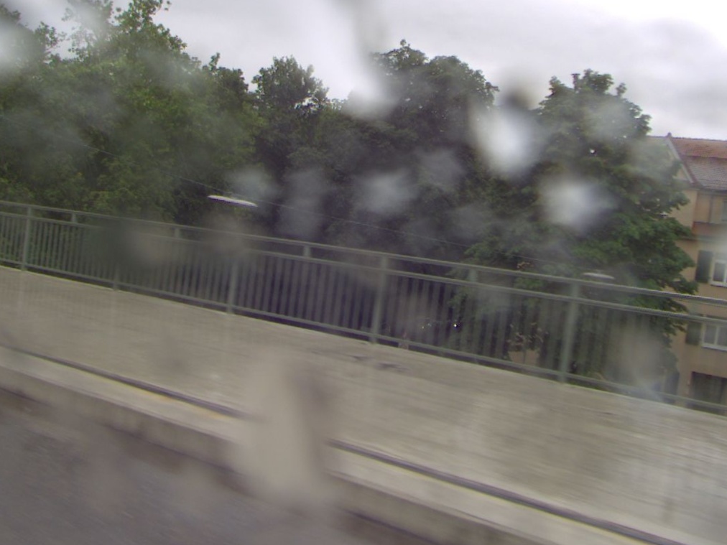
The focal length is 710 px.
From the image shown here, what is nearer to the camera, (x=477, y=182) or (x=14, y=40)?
(x=14, y=40)

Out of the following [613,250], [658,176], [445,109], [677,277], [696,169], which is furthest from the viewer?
[696,169]

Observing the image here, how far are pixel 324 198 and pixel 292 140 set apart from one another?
24.5ft

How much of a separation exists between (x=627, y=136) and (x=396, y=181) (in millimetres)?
13224

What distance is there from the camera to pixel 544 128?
29.5 m

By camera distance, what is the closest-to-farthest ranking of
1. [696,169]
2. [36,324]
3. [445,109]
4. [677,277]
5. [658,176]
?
[36,324] < [658,176] < [677,277] < [445,109] < [696,169]

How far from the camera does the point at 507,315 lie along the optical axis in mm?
31879

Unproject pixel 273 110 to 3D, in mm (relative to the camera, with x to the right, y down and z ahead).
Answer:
(-5748, -9949, 44441)

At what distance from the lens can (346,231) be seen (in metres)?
37.2

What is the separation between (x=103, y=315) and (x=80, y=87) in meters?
18.1

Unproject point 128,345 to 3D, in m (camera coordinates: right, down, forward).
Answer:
(-2.44, 0.72, 7.27)

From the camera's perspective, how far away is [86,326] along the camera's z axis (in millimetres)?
8000

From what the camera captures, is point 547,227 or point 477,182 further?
point 477,182

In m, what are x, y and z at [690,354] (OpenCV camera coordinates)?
(17.35, 4.16, 39.02)

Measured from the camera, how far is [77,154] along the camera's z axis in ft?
90.3

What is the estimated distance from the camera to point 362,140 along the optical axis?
38.4 metres

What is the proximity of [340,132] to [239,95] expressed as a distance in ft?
28.1

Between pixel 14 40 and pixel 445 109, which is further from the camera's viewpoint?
pixel 445 109

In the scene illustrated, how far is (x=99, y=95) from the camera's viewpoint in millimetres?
25958

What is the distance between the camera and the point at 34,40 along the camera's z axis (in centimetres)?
3263

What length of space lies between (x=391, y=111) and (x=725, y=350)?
70.2 ft

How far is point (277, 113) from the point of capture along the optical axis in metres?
44.6

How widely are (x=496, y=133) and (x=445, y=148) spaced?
346 inches
